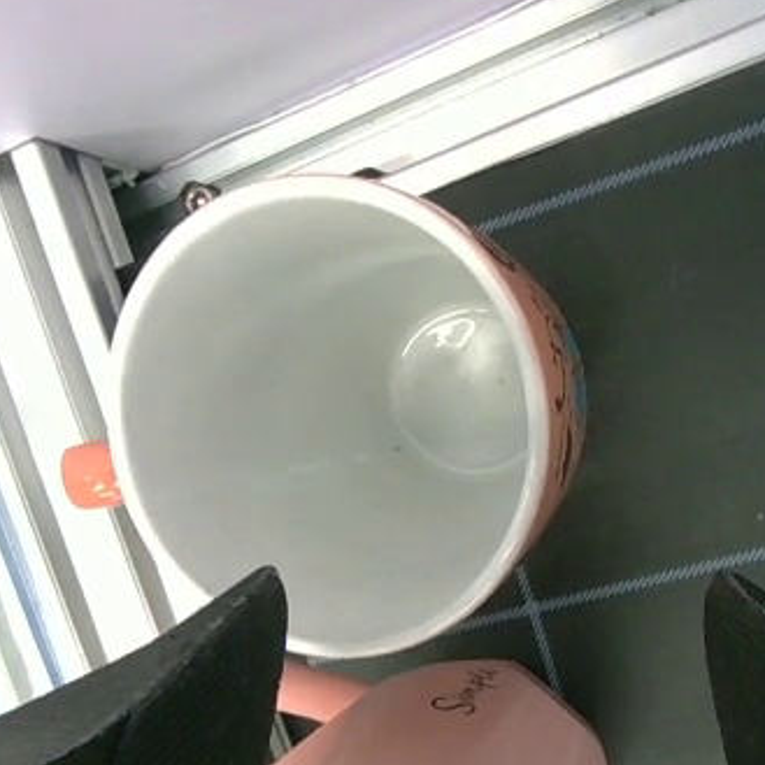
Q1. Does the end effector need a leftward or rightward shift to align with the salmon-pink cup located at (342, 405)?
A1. The salmon-pink cup located at (342, 405)? left.

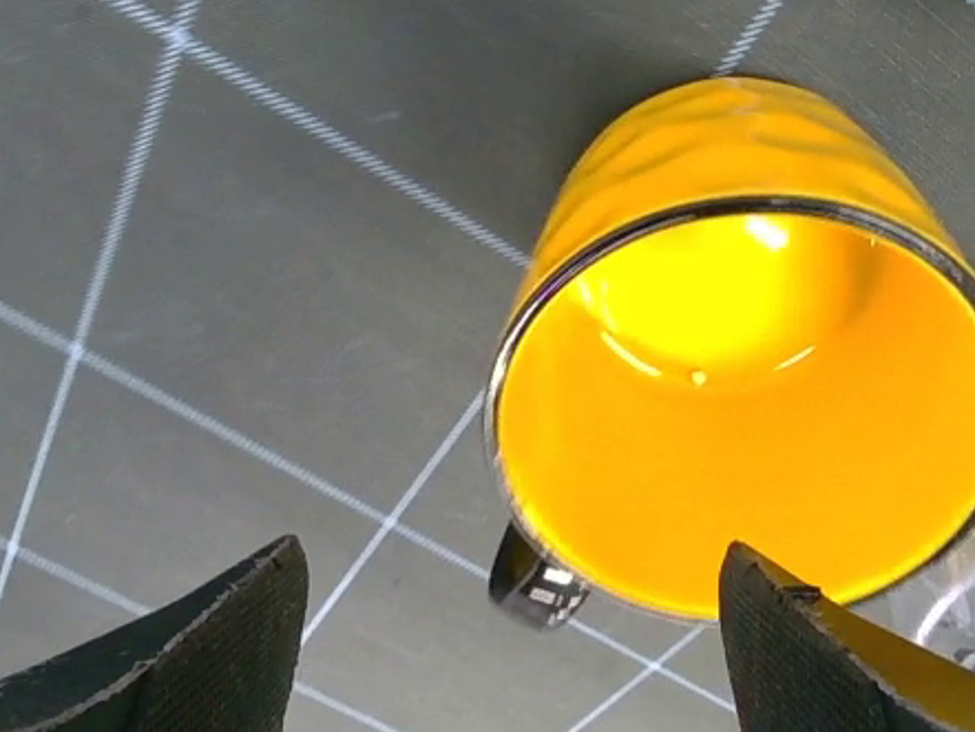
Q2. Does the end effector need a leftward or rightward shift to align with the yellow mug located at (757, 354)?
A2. The yellow mug located at (757, 354)? right.

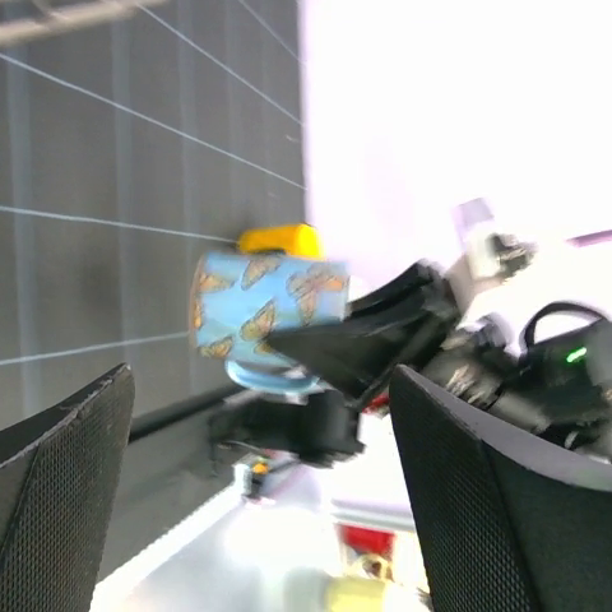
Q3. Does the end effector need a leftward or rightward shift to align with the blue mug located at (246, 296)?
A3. The blue mug located at (246, 296)? left.

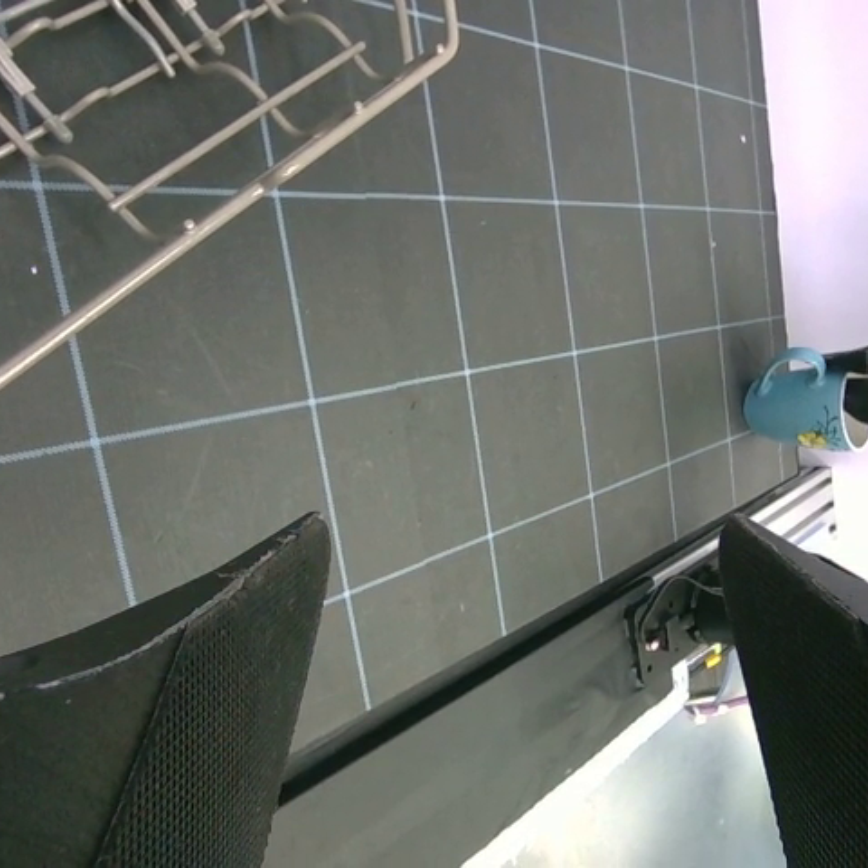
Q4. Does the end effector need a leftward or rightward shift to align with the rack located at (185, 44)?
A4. The rack located at (185, 44)? left.

